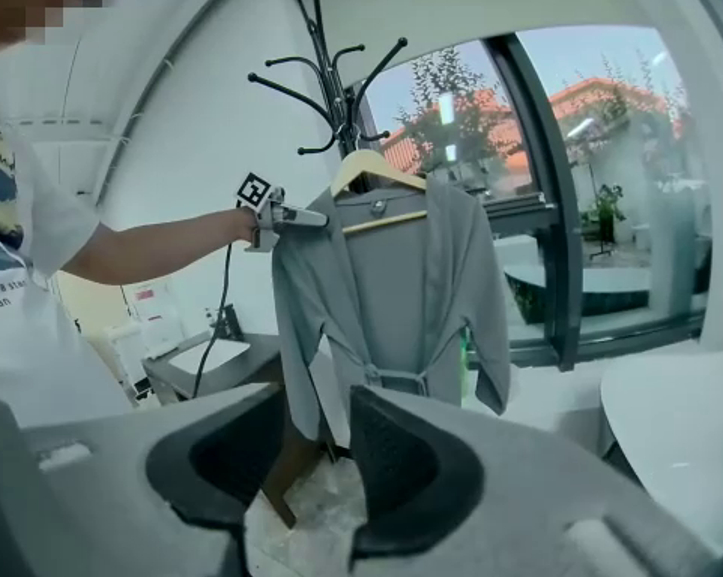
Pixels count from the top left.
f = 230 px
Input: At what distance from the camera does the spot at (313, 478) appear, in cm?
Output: 94.4 cm.
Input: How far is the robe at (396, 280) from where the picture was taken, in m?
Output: It's 0.468 m away.
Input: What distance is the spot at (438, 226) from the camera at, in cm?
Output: About 43.4 cm from the camera.
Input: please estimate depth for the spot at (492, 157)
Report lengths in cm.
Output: The spot at (492, 157) sits about 79.2 cm away.
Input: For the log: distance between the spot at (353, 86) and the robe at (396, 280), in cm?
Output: It's about 84.0 cm.
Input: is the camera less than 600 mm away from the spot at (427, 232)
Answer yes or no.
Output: Yes.
